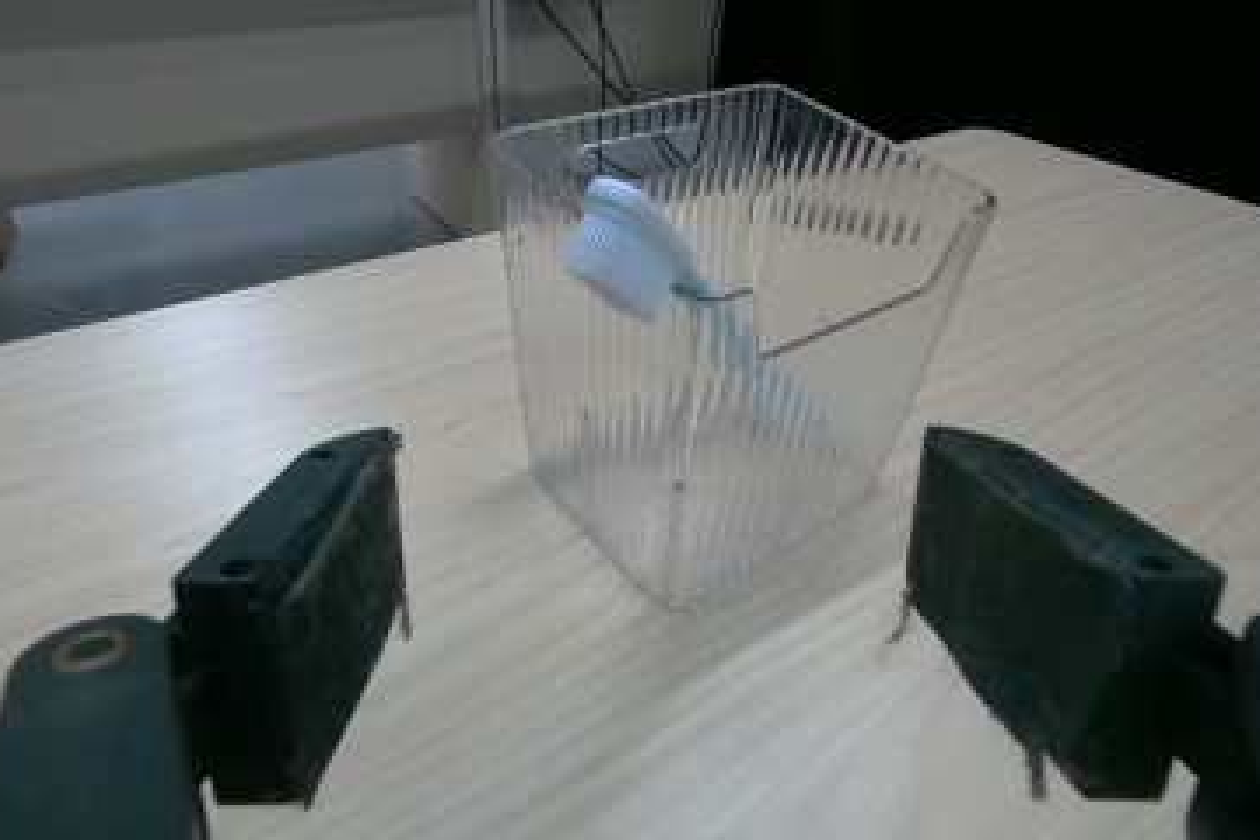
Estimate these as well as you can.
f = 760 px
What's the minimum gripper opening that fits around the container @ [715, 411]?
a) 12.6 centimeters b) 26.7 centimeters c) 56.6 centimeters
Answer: a
